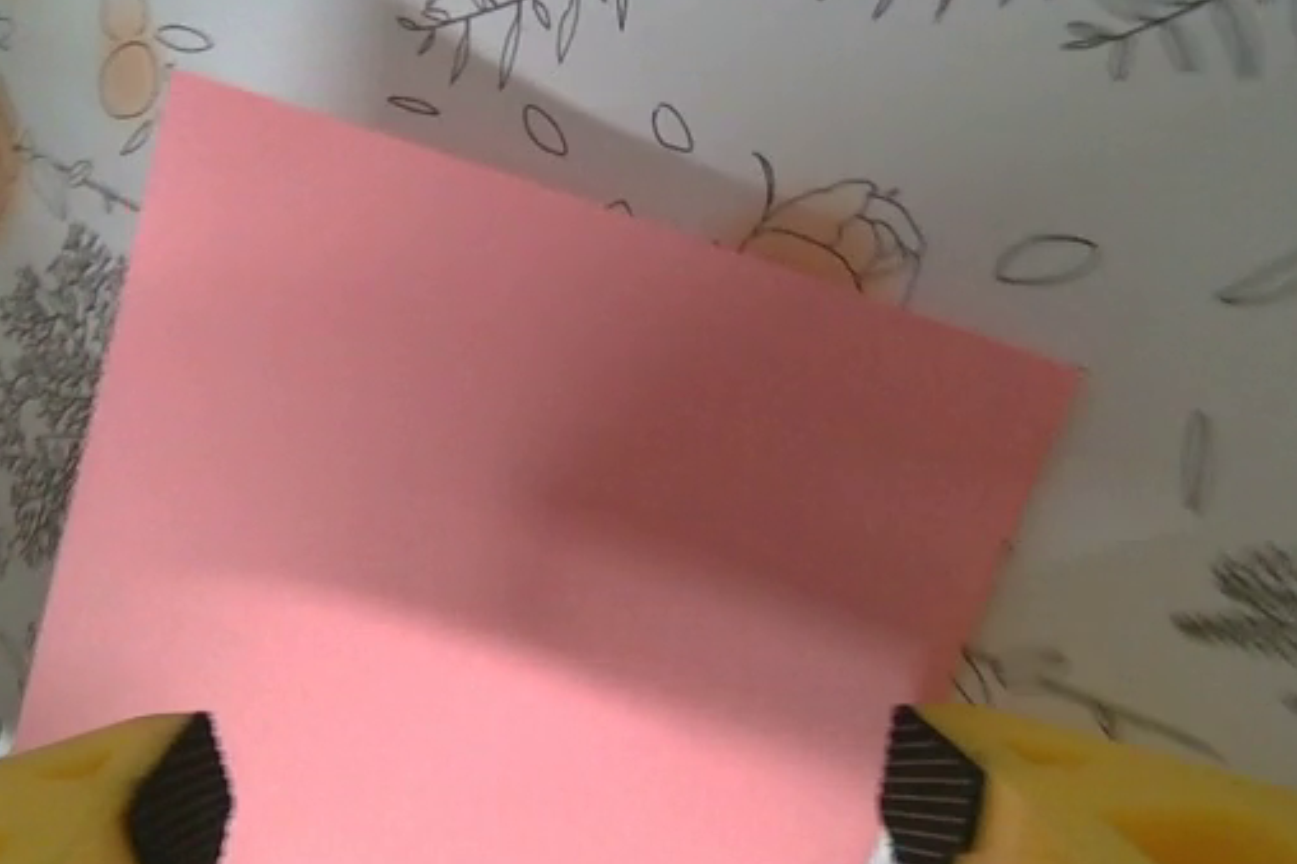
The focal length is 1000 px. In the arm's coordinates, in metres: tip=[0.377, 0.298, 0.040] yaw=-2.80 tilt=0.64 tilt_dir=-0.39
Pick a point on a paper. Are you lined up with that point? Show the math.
Paper: pixel (538, 531)
Spot straight below the gripper: (620, 706)
Gap right in the image ≈ -0.008 m
Gap up in the image ≈ 0.019 m
Image right, in the arm's axes = (cos(yaw), sin(yaw)) = (cos(-2.80), sin(-2.80)) = (-0.942, -0.335)
Image up, in the arm's axes = (-sin(yaw), cos(yaw)) = (0.335, -0.942)
Move = gap right · image right + gap up · image up = -0.008 · (-0.942, -0.335) + 0.019 · (0.335, -0.942) = (0.014, -0.015) m
Target = tip + move = (0.377, 0.298) + (0.014, -0.015) = (0.391, 0.283) m
Length of the move = √(0.014² + (-0.015)²) = 0.021 m
Lined up (within 0.02 m)? 0.021 ≥ 0.02, so no
